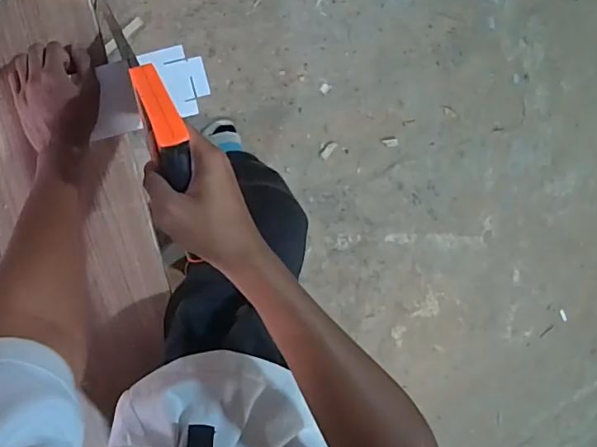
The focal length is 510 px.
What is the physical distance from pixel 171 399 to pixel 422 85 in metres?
1.258

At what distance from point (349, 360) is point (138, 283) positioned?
31.6 cm

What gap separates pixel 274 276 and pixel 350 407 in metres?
0.122

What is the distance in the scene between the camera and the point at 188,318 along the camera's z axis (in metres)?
0.520

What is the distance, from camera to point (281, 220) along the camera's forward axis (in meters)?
0.742

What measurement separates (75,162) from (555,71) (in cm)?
168.3

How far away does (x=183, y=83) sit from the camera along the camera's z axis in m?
0.537

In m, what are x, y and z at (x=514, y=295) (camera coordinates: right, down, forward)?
(0.827, 0.261, 1.772)

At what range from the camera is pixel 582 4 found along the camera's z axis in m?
1.527

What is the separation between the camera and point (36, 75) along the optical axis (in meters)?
0.458

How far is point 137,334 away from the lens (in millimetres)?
613

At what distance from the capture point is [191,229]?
368 millimetres

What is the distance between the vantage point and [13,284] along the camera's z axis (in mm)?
309

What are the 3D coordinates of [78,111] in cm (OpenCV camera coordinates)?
(-22.3, -11.7, 48.1)

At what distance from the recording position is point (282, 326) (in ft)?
1.300

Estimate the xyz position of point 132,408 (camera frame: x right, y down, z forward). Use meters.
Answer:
(-0.159, 0.189, 0.470)
